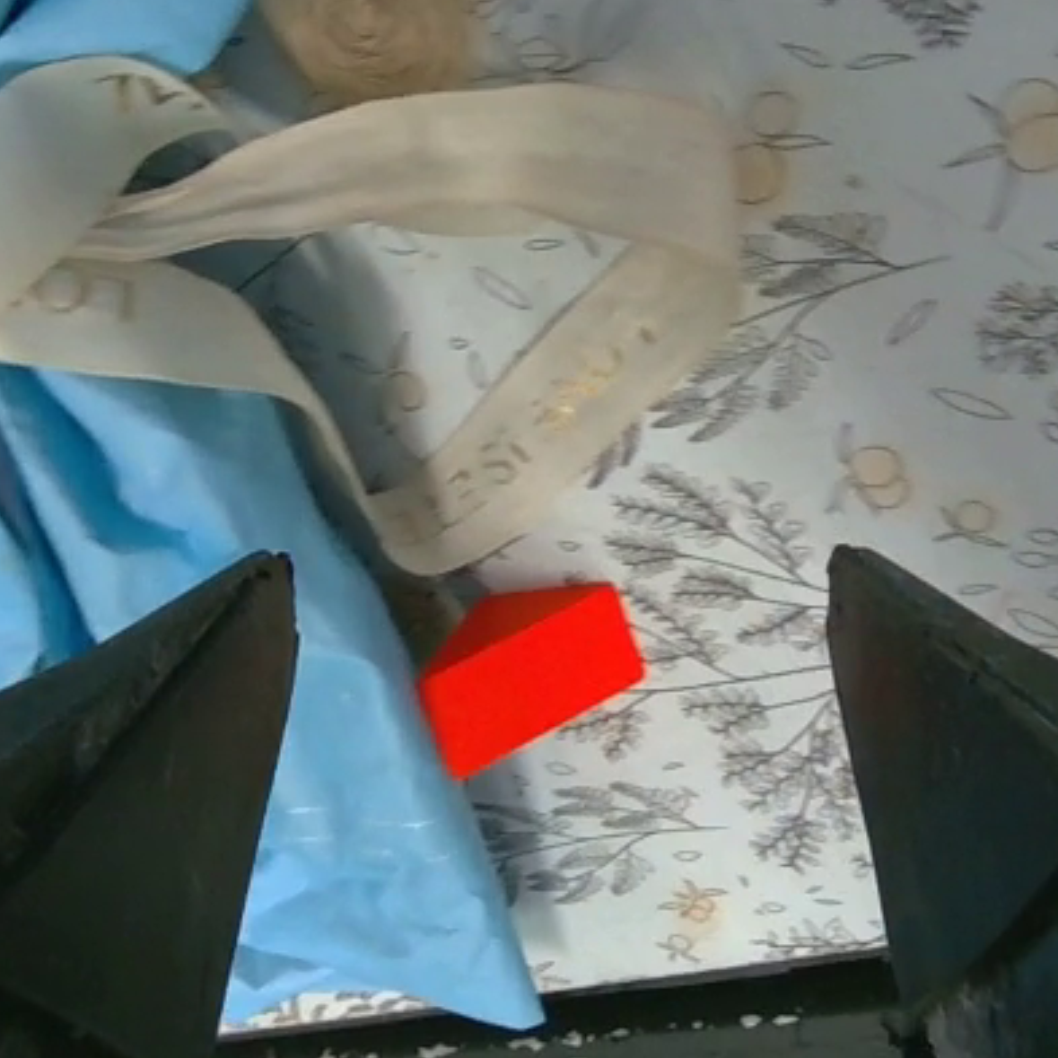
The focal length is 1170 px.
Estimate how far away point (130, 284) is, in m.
0.197
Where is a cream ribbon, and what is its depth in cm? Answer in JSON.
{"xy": [52, 292], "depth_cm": 18.9}
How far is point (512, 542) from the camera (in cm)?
25.8
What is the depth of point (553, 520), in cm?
25.2
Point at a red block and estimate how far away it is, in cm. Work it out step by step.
Location: (542, 660)
Edge pixels: (428, 715), (621, 609)
Size in pixels = sqrt((621 - 428)^2 + (715 - 609)^2) = 220 px
Physical size: about 4.7 cm
Depth = focal length * physical size / size in pixels = 1170 * 4.7 / 220 = 25.0 cm
